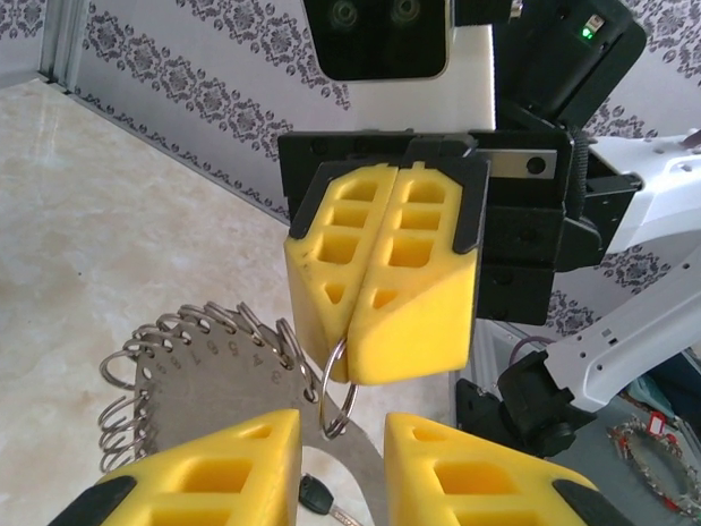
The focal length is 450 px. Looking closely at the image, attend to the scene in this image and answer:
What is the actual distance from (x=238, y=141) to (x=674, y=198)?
61.2 cm

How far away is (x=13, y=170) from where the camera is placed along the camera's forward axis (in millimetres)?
480

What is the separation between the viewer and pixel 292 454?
82mm

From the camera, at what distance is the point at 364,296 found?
0.336 feet

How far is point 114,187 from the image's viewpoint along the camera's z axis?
1.788 ft

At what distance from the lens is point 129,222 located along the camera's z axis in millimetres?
513

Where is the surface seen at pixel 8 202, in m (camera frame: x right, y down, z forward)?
(-0.352, -0.062, 0.446)

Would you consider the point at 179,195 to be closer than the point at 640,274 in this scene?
Yes

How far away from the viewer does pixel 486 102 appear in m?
0.148

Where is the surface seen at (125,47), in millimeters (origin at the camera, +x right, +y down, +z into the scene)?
(-345, -331, 673)

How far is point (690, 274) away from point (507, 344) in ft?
1.291

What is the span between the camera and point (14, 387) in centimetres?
32.7

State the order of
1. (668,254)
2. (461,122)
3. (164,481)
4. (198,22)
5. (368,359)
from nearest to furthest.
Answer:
(164,481) < (368,359) < (461,122) < (198,22) < (668,254)

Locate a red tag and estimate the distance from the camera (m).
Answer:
[656, 423], 0.792 m

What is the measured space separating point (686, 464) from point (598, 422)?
19.2cm

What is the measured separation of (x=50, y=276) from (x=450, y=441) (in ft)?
1.473

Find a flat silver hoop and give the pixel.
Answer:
(201, 379)

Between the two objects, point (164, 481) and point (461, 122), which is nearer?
point (164, 481)

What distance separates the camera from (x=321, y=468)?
0.411 m
